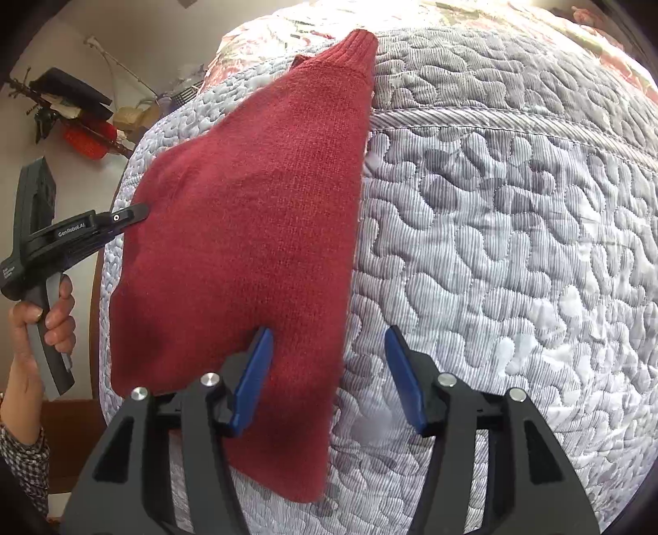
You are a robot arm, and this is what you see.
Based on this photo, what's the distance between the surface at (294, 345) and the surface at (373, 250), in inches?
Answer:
4.0 inches.
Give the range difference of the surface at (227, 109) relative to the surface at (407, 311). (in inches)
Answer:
1.7 inches.
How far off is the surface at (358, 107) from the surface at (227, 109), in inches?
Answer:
6.6 inches.
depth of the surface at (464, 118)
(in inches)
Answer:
6.1 inches.
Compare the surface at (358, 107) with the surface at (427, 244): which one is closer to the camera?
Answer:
The surface at (358, 107).
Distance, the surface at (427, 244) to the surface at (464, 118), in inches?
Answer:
4.4 inches.
